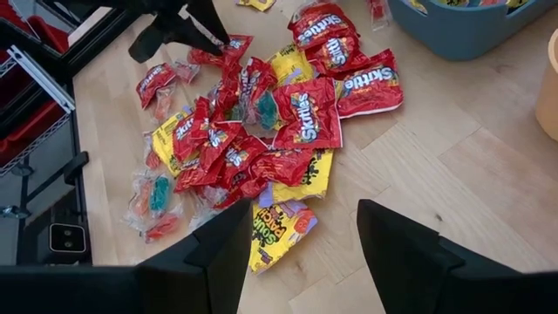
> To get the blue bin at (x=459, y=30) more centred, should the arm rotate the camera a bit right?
yes
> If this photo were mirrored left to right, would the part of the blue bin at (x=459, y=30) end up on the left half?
yes
